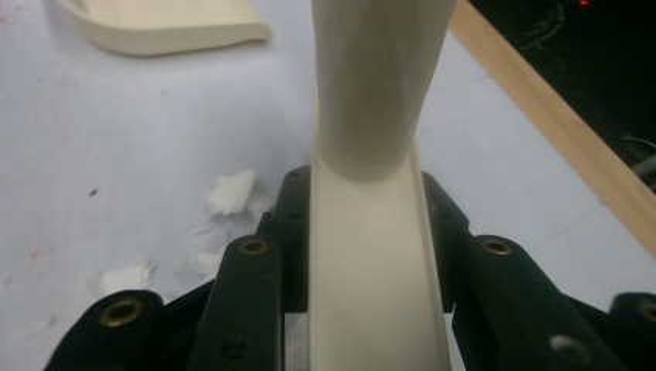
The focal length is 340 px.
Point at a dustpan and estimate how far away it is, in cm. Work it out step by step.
Position in the image: (206, 25)
Edges: (81, 27), (269, 27)
Size in the image = 269 − 81 = 188 px
Real size ≈ 9.5 cm
Distance from the camera = focal length × real size / size in the image = 340 × 9.5 / 188 = 17.2 cm
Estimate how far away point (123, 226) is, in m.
0.135
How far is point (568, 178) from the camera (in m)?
0.226
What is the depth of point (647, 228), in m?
0.246
